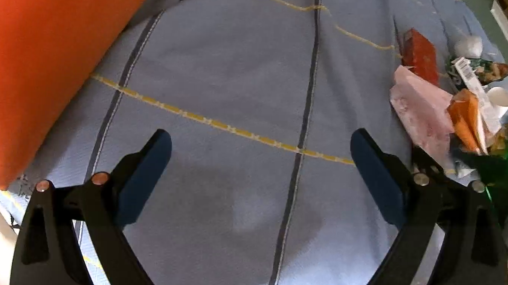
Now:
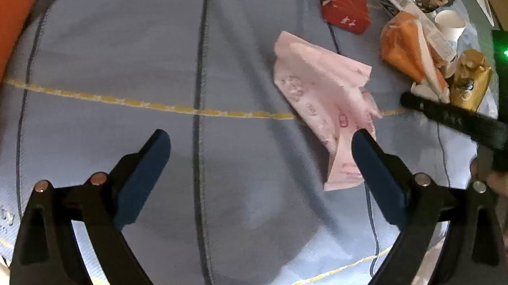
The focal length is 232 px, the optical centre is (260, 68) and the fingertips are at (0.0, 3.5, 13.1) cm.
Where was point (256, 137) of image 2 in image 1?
[342, 179]
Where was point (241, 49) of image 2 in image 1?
[347, 103]
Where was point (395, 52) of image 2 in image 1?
[456, 122]
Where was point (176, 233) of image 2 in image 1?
[259, 254]
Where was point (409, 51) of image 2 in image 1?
[469, 123]
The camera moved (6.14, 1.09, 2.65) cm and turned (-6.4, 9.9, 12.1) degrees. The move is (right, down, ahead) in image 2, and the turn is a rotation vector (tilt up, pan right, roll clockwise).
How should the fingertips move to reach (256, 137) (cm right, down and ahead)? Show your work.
Same point in image 1: (342, 179)
Lens distortion: too large to triangulate
Depth ≈ 17.6 cm
Right of the camera ≈ -0.3 cm
Down from the camera ≈ 5.4 cm
Offset = (right, down, depth) - fingertips = (-0.3, 5.4, 17.6) - (0.0, 3.5, 13.1) = (-0.3, 1.9, 4.5) cm
Between the fingers? no
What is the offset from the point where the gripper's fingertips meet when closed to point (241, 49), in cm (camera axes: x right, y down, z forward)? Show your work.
Same point in image 1: (347, 103)
Lens distortion: small
Corrected for the turn = (347, 103) rotated by (6.4, -9.9, -12.1) degrees = (306, 62)
Disparity in x = 306 - 241 = 65 px
Pixels from centre = 306 - 260 = 46 px
Depth = (focal length * move right - pixels from centre * move ahead) / disparity = (232 * 6.14 - 46 * 2.65) / 65 = (1424.48 - 121.9) / 65 = 1302.58 / 65 = 20.0 cm
Right of the camera = (x - centre x) * depth / focal length = (241 - 260) * 20.0 / 232 = -1.6 cm
Down from the camera = (y - centre y) * depth / focal length = (49 - 68) * 20.0 / 232 = -1.6 cm
Offset = (right, down, depth) - fingertips = (-1.6, -1.6, 20.0) - (0.0, 3.5, 13.1) = (-1.6, -5.1, 6.9) cm
Between the fingers? no
